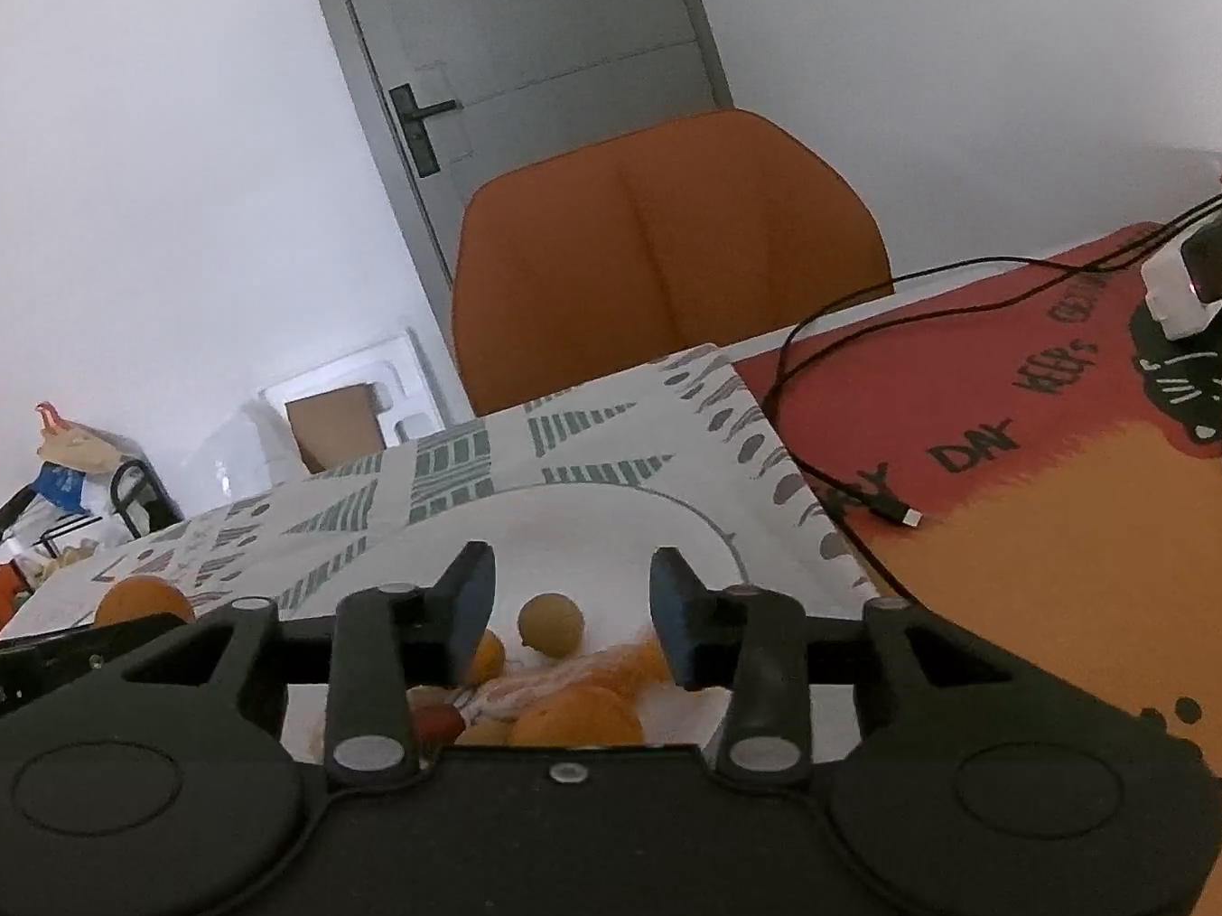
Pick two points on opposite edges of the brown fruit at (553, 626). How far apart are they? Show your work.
True size ≈ 2.6 cm
Edges: (519, 635), (584, 619)
Size in the image = √((584 − 519)² + (635 − 619)²) = 67 px
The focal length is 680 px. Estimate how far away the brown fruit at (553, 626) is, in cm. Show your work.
Distance = focal length × true size / size in the image = 680 × 2.6 / 67 = 26.4 cm
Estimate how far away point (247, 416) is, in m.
1.54
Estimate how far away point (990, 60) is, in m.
0.62
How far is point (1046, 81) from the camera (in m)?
0.54
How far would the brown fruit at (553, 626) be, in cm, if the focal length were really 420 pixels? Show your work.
Distance = focal length × true size / size in the image = 420 × 2.6 / 67 = 16.3 cm
